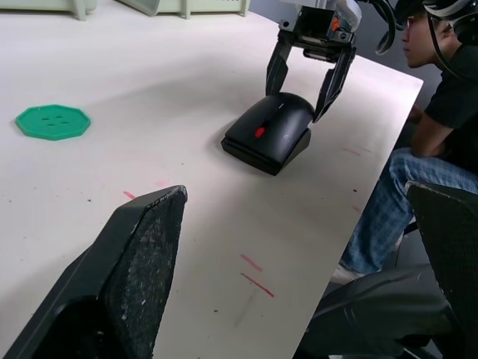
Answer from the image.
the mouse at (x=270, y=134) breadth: 6.0 centimetres
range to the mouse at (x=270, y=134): 27.5 centimetres
